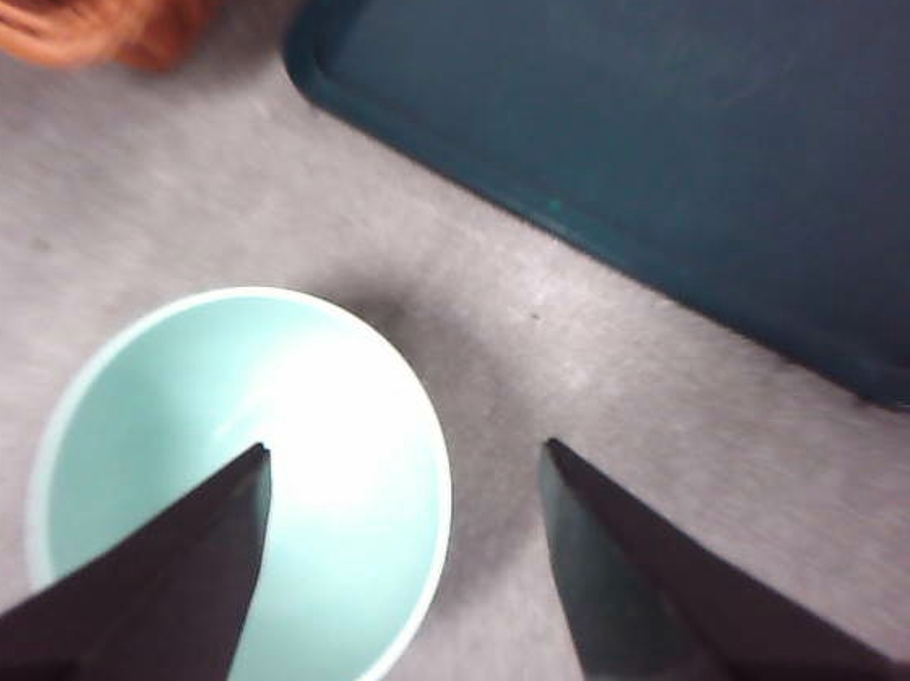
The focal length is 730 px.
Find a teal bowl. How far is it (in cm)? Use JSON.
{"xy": [223, 372], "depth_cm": 24.7}
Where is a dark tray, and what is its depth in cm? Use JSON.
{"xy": [667, 80], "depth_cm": 26.0}
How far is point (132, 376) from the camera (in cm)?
22.9
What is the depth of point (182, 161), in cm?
29.3
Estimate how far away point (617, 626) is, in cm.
8.9
